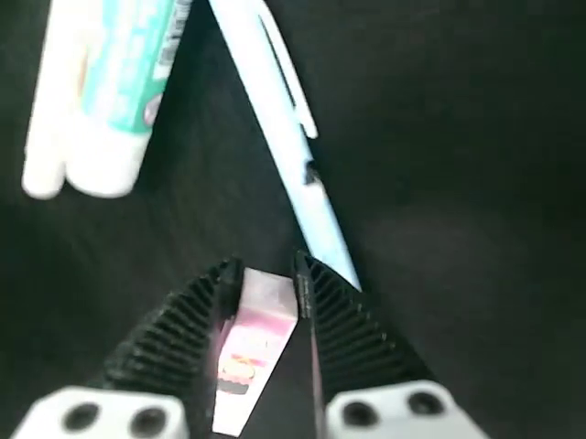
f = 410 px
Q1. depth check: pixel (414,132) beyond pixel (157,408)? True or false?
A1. True

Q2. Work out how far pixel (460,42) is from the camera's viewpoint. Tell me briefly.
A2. 12.1 centimetres.

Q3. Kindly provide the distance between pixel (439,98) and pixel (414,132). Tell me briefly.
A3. approx 1.2 centimetres

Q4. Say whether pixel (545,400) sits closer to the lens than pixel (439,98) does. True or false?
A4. False

